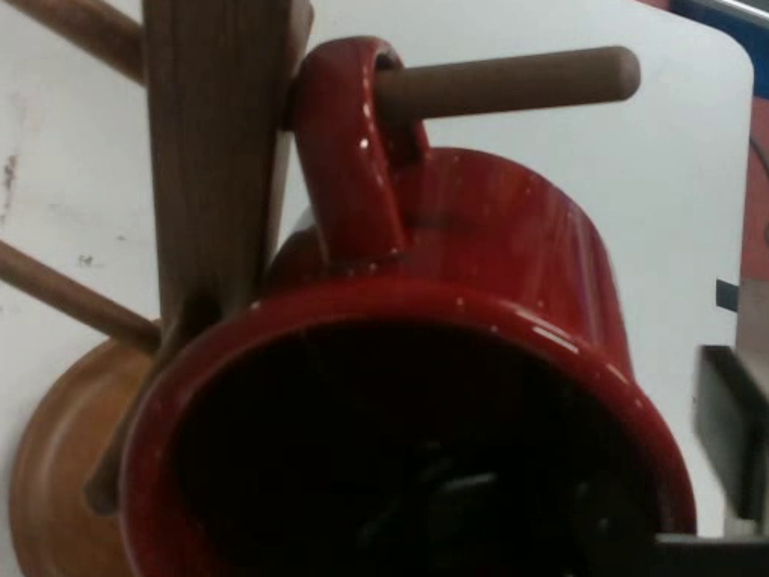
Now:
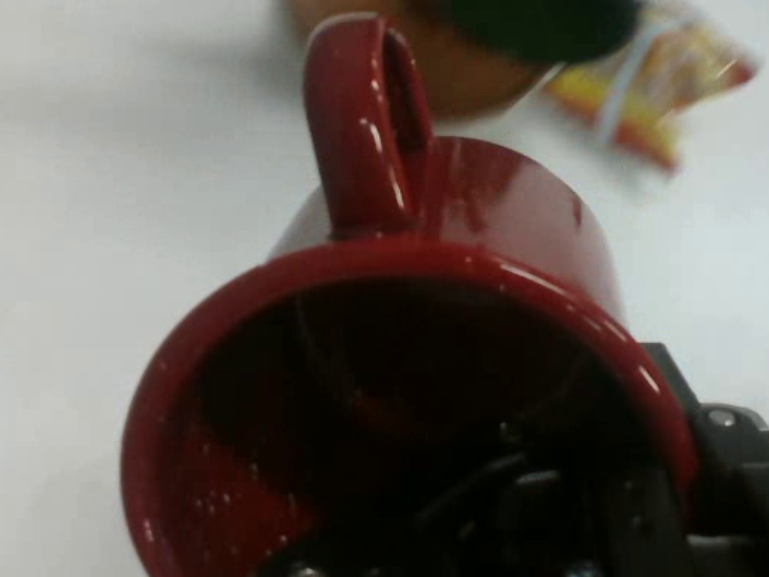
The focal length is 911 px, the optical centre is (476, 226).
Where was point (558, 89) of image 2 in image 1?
out of view
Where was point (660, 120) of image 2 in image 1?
out of view
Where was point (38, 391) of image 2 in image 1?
out of view
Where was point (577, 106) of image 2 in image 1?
out of view
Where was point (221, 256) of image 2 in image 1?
out of view
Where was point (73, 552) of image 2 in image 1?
out of view
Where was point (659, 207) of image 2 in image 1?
out of view
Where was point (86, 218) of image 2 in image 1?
out of view
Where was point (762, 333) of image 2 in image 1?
out of view
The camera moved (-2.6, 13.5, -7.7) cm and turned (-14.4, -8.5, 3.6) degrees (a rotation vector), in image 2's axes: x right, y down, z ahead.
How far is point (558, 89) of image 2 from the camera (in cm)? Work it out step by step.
Match in image 1: out of view, so can't triangulate
Depth ≈ 47.2 cm
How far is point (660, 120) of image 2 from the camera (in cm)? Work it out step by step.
Match in image 1: out of view, so can't triangulate
Depth ≈ 46.1 cm
